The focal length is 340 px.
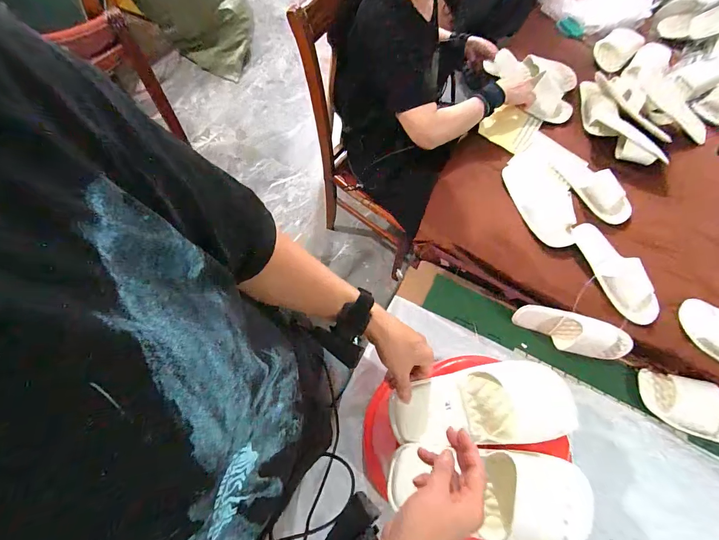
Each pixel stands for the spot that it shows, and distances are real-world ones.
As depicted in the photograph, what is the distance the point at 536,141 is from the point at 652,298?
48.2cm

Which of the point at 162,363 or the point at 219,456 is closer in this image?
the point at 162,363

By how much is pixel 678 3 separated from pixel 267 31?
6.193 feet

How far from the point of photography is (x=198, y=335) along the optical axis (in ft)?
0.685

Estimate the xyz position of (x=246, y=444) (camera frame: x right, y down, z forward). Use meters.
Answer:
(-0.086, 0.132, 0.256)

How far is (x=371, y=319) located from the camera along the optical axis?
1.380 ft

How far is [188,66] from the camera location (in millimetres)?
2014

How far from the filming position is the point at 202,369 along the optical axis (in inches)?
8.01

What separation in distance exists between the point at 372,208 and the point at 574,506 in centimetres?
98.3

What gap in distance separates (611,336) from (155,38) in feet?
8.239

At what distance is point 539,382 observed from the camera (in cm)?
49.9

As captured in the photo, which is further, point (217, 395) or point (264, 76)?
point (264, 76)

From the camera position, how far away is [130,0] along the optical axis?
176.9 centimetres

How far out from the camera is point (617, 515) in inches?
26.40

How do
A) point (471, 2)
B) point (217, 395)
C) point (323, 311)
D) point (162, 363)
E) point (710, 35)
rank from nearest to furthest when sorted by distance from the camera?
point (162, 363), point (217, 395), point (323, 311), point (710, 35), point (471, 2)

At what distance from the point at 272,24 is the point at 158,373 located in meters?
2.390

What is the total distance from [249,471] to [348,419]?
17.38 inches

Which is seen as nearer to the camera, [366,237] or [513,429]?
[513,429]

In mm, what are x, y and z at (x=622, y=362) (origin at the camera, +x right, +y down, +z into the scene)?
(606, 212, 775)

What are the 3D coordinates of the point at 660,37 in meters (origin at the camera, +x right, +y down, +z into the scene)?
(0.996, -0.769, 1.115)

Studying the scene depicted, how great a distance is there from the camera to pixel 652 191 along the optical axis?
2.896ft

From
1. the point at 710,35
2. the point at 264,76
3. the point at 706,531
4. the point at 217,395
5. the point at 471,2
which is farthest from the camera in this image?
the point at 264,76

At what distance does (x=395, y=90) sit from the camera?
108.9cm
